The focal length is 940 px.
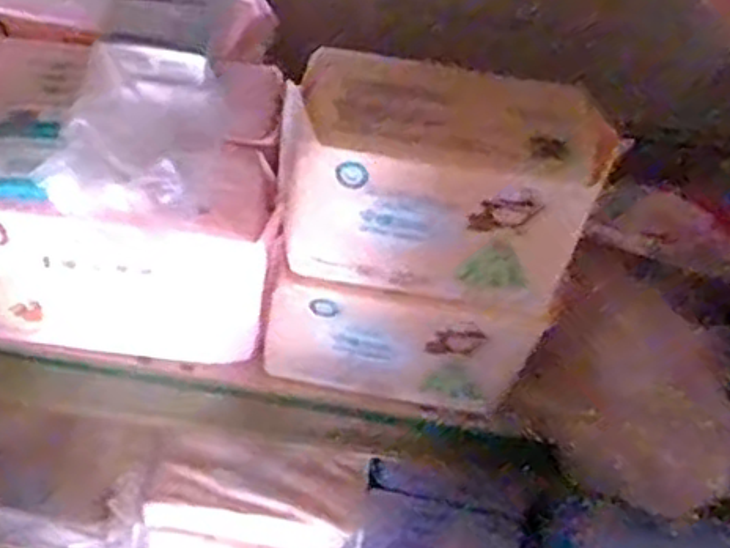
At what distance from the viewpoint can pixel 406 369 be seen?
2.120ft

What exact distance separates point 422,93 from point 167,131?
0.580 feet

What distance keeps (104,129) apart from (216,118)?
0.243ft

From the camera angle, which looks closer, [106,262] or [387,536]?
[106,262]

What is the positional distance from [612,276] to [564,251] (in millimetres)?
68

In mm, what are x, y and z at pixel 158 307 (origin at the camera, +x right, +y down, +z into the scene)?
(-140, 23, 622)

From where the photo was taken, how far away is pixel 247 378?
66.5 centimetres

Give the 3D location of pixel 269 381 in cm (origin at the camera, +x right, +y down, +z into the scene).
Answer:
(-6.9, 7.7, 66.6)

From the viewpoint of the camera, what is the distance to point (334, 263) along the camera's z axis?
1.909 feet

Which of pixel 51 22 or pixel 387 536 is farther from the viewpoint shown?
pixel 387 536

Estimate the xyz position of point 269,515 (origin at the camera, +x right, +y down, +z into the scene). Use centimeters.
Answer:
(-8.8, 22.4, 85.2)

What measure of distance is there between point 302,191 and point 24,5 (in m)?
0.326

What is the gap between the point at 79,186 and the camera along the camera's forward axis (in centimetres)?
52.7

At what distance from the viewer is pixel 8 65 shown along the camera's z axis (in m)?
0.658

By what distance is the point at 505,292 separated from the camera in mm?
592

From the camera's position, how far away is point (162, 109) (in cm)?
61.5

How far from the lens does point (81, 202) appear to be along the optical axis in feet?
1.743

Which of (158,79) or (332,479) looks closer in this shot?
(158,79)

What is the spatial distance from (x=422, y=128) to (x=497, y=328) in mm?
156

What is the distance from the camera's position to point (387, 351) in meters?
0.634

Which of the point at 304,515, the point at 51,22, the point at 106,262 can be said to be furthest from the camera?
the point at 304,515

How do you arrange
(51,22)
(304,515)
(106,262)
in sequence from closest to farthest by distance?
(106,262)
(51,22)
(304,515)

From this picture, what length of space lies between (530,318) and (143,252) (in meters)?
0.248
